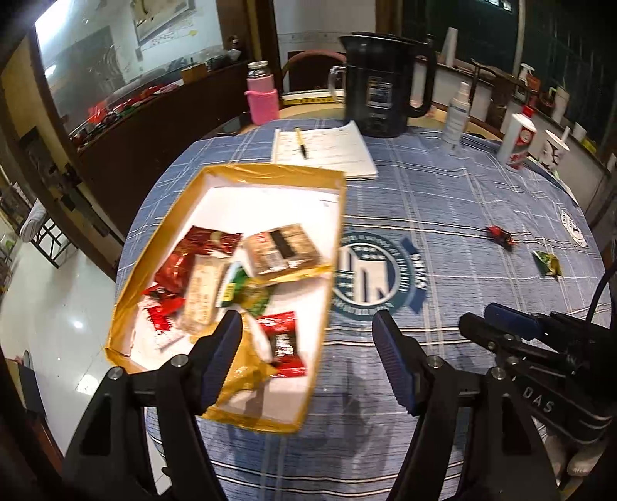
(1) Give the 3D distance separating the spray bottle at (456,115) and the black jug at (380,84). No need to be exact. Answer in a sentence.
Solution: The distance is about 0.17 metres.
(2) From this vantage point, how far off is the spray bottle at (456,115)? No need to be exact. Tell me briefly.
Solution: Estimated at 0.35 metres.
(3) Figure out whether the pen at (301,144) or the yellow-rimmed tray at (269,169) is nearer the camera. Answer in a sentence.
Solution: The yellow-rimmed tray is in front.
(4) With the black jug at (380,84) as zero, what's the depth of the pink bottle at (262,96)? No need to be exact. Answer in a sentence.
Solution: The pink bottle at (262,96) sits 0.15 metres further back.
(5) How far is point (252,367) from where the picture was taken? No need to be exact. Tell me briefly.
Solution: Close to 0.18 metres.
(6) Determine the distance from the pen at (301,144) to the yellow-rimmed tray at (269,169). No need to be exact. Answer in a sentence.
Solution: It comes to 0.13 metres.
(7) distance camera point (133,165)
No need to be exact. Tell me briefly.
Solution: Close to 0.91 metres.
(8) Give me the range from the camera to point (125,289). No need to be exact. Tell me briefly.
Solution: Maybe 0.21 metres.
